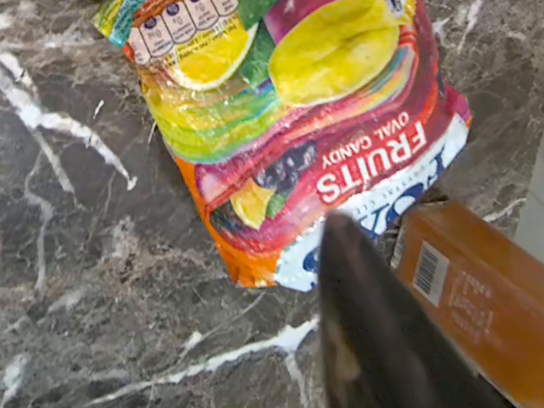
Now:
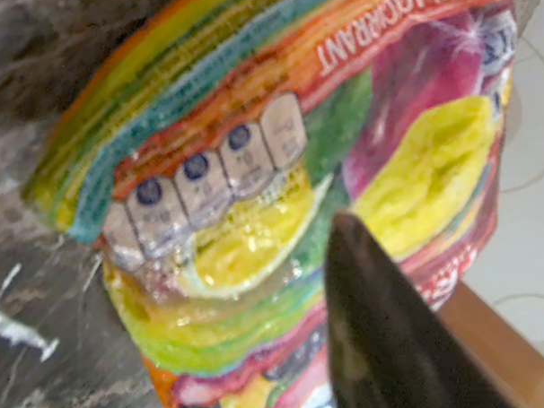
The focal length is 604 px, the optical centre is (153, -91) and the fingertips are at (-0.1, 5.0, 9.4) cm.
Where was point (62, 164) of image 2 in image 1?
[107, 10]
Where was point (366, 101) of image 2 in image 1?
out of view
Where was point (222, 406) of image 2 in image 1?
[233, 206]
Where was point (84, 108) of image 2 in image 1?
out of view
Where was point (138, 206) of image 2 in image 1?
[145, 29]
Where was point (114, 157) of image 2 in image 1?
[132, 5]
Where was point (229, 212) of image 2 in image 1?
[195, 36]
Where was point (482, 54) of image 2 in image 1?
out of view
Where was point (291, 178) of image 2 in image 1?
[230, 22]
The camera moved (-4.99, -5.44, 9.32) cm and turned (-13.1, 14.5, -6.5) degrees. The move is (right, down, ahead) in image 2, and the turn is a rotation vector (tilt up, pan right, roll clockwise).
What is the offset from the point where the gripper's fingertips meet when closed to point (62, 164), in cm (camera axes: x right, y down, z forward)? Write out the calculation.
Match in image 1: (107, 10)
Lens distortion: small
Without the rotation = (107, 10) rotated by (13.1, -14.5, 6.5) degrees = (-56, -143)
Parallax in y = -143 - 164 = -307 px
Pixels from centre = -143 - (-91) = -52 px
Depth = (focal length · move down - pixels from centre · move ahead) / parallax = (604 · (-5.44) - (-52) · 9.32) / (-307) = (-3285.76 - (-484.64)) / (-307) = -2801.12 / (-307) = 9.1 cm
Right of the camera ≈ -1.4 cm
Down from the camera ≈ 3.6 cm
Offset = (right, down, depth) - fingertips = (-1.4, 3.6, 9.1) - (-0.1, 5.0, 9.4) = (-1.3, -1.4, -0.3) cm
Would closing now pinch that exact spot? maybe
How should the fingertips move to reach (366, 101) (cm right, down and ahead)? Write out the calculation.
Match in image 1: out of view, so can't triangulate
Depth ≈ 11.1 cm
Right of the camera ≈ 3.9 cm
Down from the camera ≈ 3.3 cm
Offset = (right, down, depth) - fingertips = (3.9, 3.3, 11.1) - (-0.1, 5.0, 9.4) = (4.0, -1.7, 1.7) cm
Would closing now pinch that exact spot? no
